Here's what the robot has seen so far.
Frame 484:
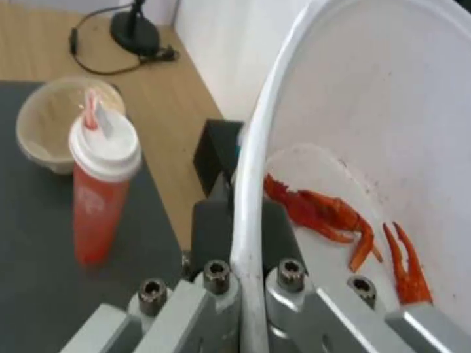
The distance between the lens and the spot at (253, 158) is 113 mm.
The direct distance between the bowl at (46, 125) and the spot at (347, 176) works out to 536 mm.
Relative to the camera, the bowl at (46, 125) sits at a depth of 551 mm.
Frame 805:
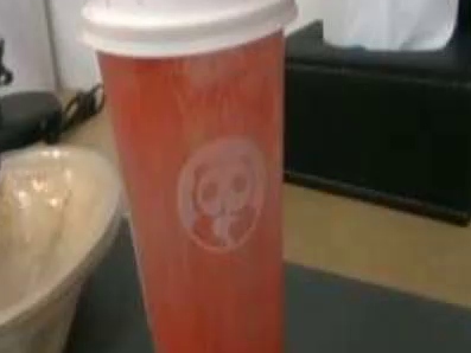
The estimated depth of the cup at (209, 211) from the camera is 227 mm.
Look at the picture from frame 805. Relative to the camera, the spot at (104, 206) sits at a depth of 402 mm.
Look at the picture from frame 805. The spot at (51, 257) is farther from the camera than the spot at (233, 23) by 226 mm.
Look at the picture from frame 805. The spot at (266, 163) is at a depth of 235 mm.
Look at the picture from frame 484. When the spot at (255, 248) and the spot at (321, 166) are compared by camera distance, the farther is the spot at (321, 166).
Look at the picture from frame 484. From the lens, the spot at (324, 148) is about 221 mm away.
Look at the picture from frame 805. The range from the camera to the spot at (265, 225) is 244 mm.
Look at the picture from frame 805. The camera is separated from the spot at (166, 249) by 236 mm.
